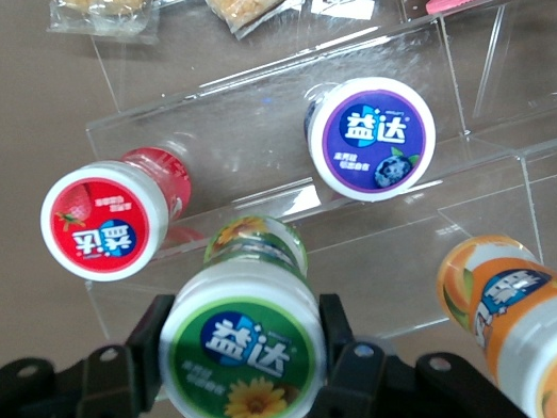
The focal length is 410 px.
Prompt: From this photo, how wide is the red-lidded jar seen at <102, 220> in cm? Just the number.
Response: 5.2

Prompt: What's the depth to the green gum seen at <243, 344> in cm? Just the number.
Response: 12.6

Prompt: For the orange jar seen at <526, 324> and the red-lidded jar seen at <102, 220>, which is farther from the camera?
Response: red-lidded jar

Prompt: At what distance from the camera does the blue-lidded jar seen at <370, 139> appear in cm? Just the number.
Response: 17.7

